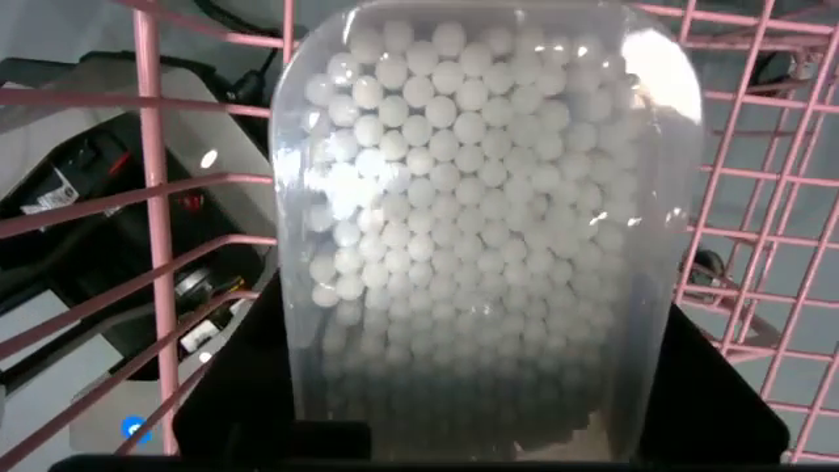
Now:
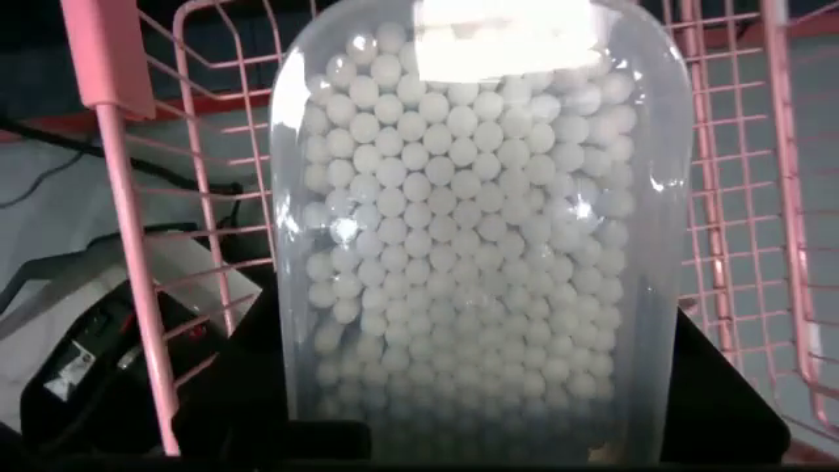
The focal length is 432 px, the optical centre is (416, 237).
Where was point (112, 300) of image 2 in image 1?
[101, 133]
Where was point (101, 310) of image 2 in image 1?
[89, 142]
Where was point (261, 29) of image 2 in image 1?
out of view
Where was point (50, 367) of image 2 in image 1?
[28, 191]
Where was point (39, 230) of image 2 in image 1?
[39, 23]
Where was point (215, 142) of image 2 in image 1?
out of view
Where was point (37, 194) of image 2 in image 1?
out of view
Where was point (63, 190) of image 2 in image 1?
out of view
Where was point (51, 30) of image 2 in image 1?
out of view
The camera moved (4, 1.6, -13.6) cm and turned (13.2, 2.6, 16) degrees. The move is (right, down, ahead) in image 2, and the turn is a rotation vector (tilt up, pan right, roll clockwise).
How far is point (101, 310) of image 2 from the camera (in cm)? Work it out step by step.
In image 1: (89, 142)
Lens distortion: small
Corrected for the turn = (89, 142) rotated by (-13.2, -2.6, -16) degrees = (57, 340)
Shift in x = 57 - 101 = -44 px
Pixels from centre = 57 - 416 = -359 px
Depth = (focal length * move right - pixels from centre * move ahead) / shift = (432 * 4 - (-359) * (-13.6)) / (-44) = (1728 - 4882.4) / (-44) = -3154.4 / (-44) = 71.7 cm
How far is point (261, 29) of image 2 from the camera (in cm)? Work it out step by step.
In image 1: out of view, so can't triangulate
Estimated depth: about 75.7 cm
